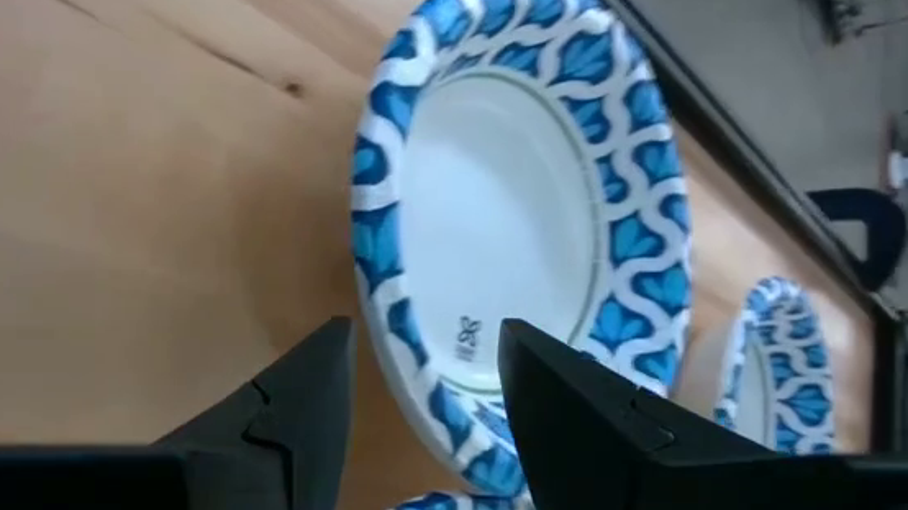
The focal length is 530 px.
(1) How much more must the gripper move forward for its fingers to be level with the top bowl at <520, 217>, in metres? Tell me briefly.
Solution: 0.134 metres more.
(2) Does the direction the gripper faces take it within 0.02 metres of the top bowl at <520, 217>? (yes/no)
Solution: No
